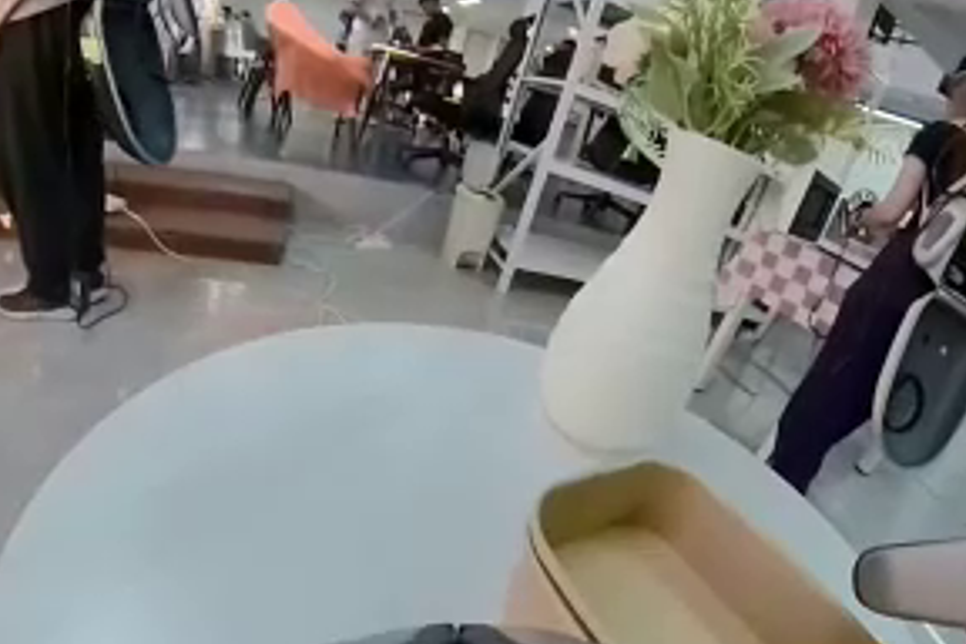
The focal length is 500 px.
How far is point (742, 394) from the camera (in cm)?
222.1
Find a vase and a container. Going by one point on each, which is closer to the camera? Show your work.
Vase: at (625, 347), depth: about 28.2 cm
Container: at (642, 561), depth: about 22.6 cm
Depths: 22.6 < 28.2
Closer to the camera: container
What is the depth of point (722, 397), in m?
2.114
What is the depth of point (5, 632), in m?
0.133
